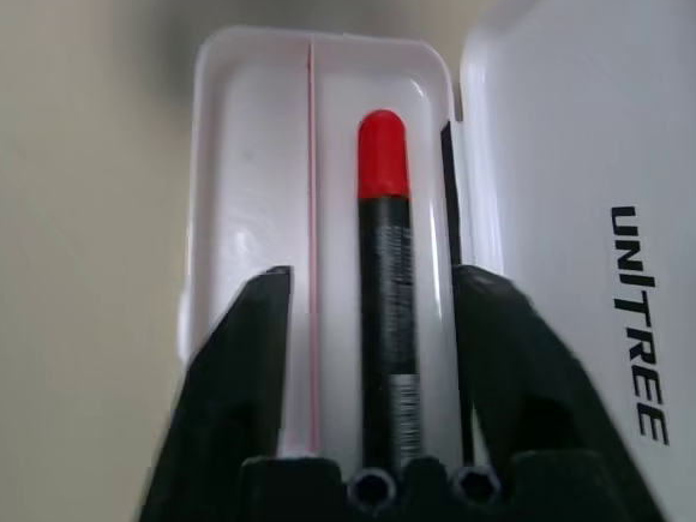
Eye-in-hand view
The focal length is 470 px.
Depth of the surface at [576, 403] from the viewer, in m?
Roughly 0.078 m
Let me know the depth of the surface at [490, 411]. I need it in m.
Roughly 0.092 m
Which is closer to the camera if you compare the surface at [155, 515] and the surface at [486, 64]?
The surface at [155, 515]
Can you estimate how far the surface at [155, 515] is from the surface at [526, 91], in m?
Roughly 0.143 m
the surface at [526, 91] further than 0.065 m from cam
Yes
